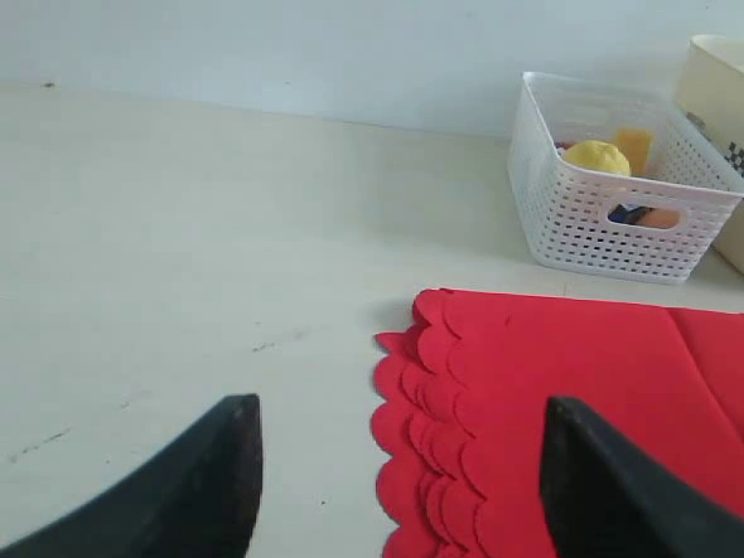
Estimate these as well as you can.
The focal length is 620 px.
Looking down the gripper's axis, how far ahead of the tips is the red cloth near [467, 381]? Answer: 22.1 centimeters.
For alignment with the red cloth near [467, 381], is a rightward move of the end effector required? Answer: Yes
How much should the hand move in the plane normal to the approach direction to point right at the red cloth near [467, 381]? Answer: 3.7 centimeters to the right / 11.6 centimeters down.
